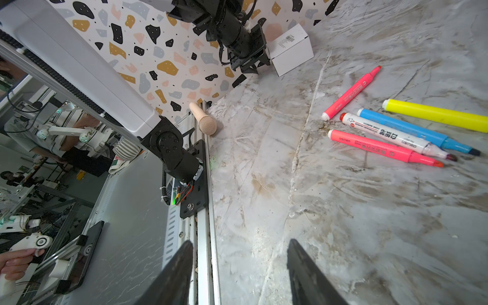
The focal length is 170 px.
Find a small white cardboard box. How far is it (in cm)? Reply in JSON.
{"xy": [290, 49], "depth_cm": 40.1}
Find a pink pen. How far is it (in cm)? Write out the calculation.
Location: (349, 94)
Edges: (323, 119), (381, 66)
Span in pixels = √((381 - 323)² + (119 - 66)²) = 79 px
Actual span ≈ 12.5 cm
Depth = focal length × actual span / span in pixels = 170 × 12.5 / 79 = 26.9 cm
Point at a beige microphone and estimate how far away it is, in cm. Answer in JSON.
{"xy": [207, 124], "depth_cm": 45.4}
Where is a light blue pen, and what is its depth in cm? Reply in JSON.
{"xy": [436, 138], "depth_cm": 19.0}
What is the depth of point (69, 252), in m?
0.548
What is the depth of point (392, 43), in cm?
30.7
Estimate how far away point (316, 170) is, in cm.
25.9
